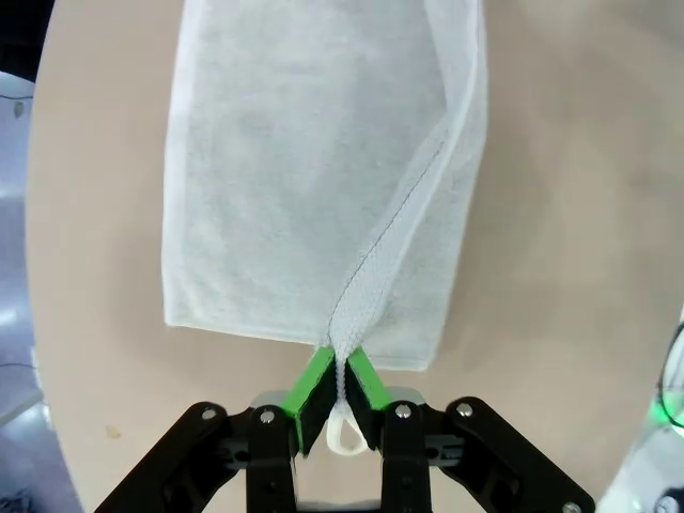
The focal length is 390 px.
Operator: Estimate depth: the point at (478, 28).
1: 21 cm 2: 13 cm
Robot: 1: 21 cm
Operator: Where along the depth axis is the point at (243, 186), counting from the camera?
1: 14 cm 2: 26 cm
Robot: 2: 26 cm
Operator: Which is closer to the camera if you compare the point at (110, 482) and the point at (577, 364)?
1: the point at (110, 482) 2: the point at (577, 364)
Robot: 2: the point at (577, 364)
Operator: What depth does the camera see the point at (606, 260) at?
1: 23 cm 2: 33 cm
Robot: 1: 23 cm
